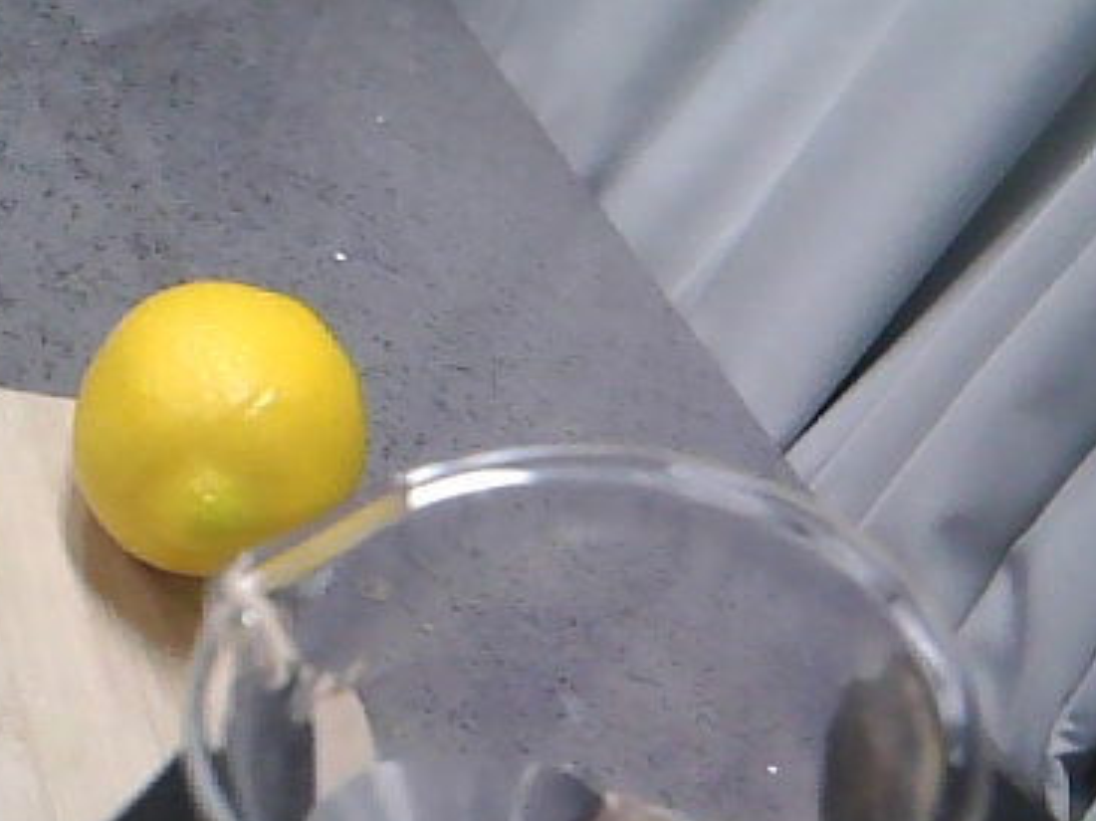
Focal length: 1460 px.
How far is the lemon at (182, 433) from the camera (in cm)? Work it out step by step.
True size ≈ 6.5 cm
Endpoints: (79, 489), (342, 348)
Size in pixels = √((342 - 79)² + (489 - 348)²) = 298 px
Distance from the camera = focal length × true size / size in pixels = 1460 × 6.5 / 298 = 31.8 cm
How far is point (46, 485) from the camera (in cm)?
34.5
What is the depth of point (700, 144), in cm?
74.3
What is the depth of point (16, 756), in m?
0.29
